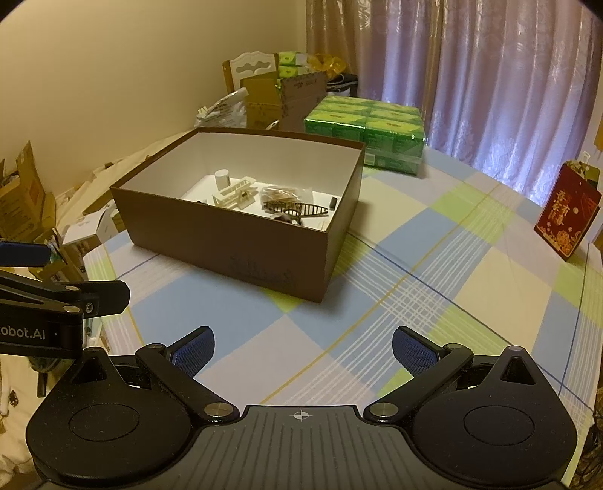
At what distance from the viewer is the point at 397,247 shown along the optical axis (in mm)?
416

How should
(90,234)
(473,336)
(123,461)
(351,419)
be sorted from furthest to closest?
(90,234) > (473,336) > (351,419) > (123,461)

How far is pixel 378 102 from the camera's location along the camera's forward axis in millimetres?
662

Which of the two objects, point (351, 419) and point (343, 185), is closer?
point (351, 419)

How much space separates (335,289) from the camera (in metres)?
0.36

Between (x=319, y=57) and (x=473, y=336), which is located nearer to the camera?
(x=473, y=336)

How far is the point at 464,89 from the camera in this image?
108.6 centimetres

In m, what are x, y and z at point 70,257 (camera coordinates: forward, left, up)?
(0.623, 0.669, 0.010)

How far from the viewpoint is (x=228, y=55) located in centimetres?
143.4

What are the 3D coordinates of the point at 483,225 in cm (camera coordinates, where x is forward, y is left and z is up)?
(45.3, -35.0, 6.8)

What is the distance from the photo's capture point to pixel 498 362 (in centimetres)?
6.8

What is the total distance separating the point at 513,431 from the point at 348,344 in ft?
0.90

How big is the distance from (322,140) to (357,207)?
13.2 cm

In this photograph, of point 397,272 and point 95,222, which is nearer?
point 397,272

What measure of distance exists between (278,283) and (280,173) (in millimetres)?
257

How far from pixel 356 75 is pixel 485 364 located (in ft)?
6.05

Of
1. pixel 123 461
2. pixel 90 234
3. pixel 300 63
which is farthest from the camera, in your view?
pixel 300 63

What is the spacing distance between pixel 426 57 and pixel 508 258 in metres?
1.31

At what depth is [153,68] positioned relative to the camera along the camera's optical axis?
46.43 inches

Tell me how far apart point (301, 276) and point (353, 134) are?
375 mm

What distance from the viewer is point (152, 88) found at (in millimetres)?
1257

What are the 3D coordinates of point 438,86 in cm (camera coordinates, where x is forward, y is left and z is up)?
(115.4, -73.4, 92.2)

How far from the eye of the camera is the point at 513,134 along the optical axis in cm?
102.6
